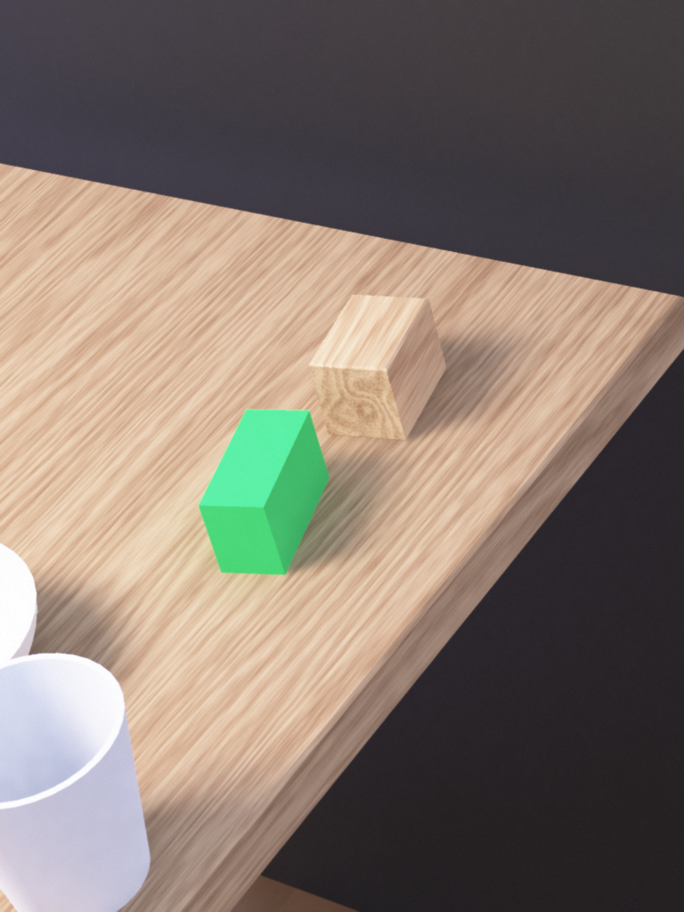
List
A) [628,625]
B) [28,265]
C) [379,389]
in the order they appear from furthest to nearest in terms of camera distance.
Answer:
[628,625] > [28,265] > [379,389]

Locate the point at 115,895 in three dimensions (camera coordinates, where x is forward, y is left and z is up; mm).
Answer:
(1107, 93, -181)

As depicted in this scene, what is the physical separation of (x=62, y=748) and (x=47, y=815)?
8.2 cm

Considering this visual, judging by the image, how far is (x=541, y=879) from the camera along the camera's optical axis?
1.894 m

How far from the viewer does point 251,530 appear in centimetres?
124.3

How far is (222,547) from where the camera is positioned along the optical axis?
4.122ft

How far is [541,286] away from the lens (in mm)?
1389

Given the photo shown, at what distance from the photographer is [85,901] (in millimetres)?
1100

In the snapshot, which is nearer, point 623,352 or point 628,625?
point 623,352

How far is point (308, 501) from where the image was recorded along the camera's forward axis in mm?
1281

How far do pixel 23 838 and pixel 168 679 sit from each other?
6.64 inches

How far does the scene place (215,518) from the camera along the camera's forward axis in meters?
1.245

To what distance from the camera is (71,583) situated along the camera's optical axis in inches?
50.68

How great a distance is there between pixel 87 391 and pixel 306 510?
184 millimetres

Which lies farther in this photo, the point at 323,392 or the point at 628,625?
the point at 628,625

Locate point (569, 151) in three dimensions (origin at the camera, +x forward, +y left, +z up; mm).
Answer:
(1421, -120, 160)

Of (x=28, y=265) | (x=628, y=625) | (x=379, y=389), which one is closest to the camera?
(x=379, y=389)

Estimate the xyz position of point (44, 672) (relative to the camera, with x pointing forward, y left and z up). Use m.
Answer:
(1.117, 0.124, -0.090)

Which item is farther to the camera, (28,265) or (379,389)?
(28,265)

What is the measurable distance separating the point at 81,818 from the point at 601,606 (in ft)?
2.121

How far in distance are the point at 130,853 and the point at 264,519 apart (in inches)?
7.66

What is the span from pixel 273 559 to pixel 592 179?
308mm

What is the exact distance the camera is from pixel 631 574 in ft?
5.308
